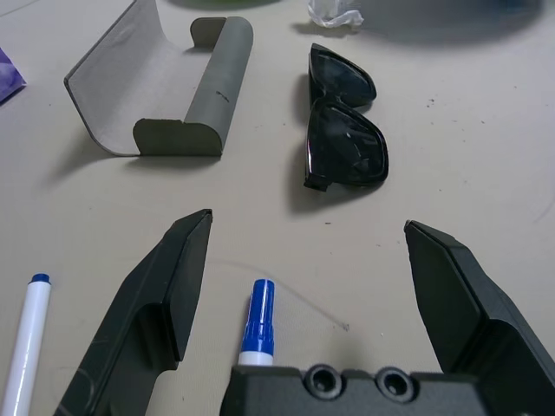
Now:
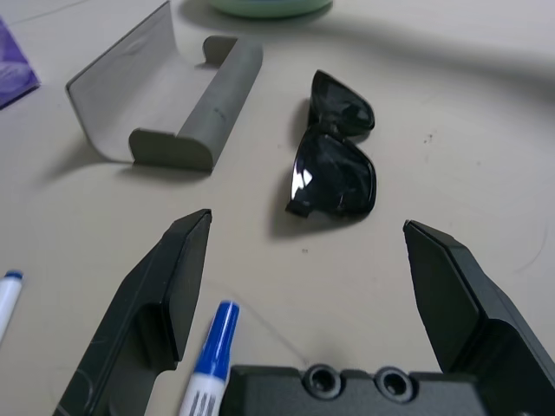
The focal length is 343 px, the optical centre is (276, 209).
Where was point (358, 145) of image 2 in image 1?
[364, 115]
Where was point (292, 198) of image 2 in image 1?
[310, 172]
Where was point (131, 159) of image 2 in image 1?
[137, 151]
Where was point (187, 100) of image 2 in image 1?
[183, 86]
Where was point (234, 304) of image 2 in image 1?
[269, 282]
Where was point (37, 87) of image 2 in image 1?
[23, 87]
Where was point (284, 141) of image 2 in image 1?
[289, 118]
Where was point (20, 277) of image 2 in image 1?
[47, 280]
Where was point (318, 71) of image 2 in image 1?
[314, 45]
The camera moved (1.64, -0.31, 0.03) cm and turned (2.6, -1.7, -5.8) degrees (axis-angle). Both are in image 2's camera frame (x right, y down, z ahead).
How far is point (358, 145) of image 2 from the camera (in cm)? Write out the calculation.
Same point in image 1: (364, 115)
Lens distortion: small
Corrected for the turn = (364, 115) rotated by (-2.6, 1.7, 5.8) degrees = (382, 141)
Shift in x = 382 - 358 = 24 px
Pixels from centre = 382 - 276 = 106 px
Depth = (focal length * move right - pixels from centre * move ahead) / shift = (343 * 1.64 - 106 * 0.03) / 24 = (562.52 - 3.18) / 24 = 559.34 / 24 = 23.3 cm
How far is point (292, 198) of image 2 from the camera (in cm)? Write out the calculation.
Same point in image 1: (310, 172)
Lens distortion: small
Corrected for the turn = (310, 172) rotated by (-2.6, 1.7, 5.8) degrees = (323, 192)
Shift in x = 323 - 292 = 31 px
Pixels from centre = 323 - 276 = 47 px
Depth = (focal length * move right - pixels from centre * move ahead) / shift = (343 * 1.64 - 47 * 0.03) / 31 = (562.52 - 1.41) / 31 = 561.11 / 31 = 18.1 cm
